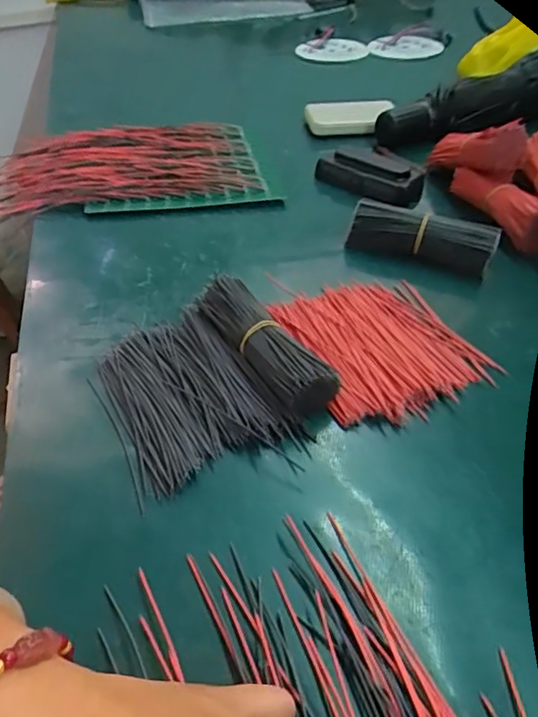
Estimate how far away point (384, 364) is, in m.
0.388
